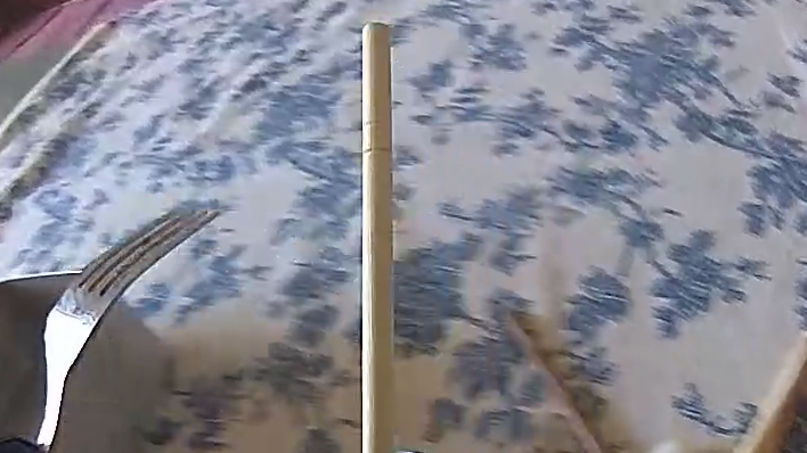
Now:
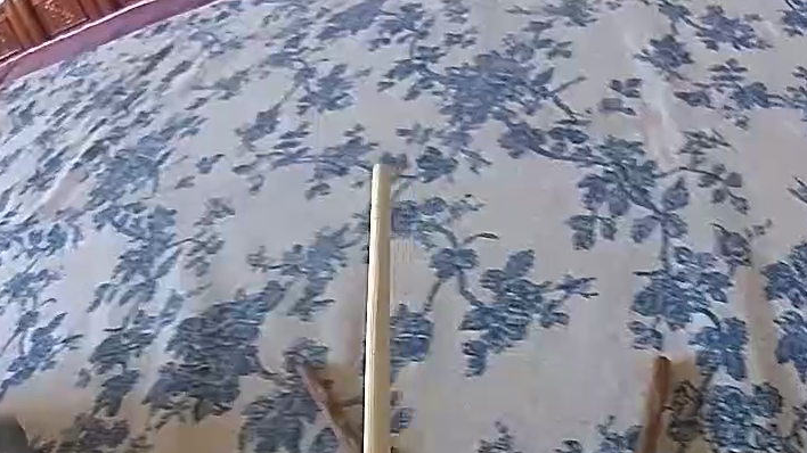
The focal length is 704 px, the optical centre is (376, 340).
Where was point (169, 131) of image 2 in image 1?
[334, 72]
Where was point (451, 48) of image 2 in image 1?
[618, 22]
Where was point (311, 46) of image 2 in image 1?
[474, 2]
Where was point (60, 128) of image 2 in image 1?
[208, 57]
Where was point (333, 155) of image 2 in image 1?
[515, 116]
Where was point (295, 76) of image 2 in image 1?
[462, 31]
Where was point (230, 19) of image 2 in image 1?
out of view
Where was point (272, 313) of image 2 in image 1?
[472, 263]
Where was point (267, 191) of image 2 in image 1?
[453, 144]
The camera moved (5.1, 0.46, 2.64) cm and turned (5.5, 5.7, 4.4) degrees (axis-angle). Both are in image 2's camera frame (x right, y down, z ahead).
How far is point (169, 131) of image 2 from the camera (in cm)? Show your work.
Match in image 1: (334, 72)
Lens distortion: too large to triangulate
Depth ≈ 44.1 cm
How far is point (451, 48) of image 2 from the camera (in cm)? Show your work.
Match in image 1: (618, 22)
Lens distortion: too large to triangulate
Depth ≈ 38.9 cm
